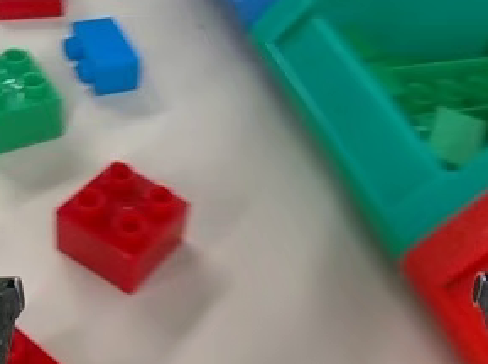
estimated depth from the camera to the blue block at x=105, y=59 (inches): 10.5
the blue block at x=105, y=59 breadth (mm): 24
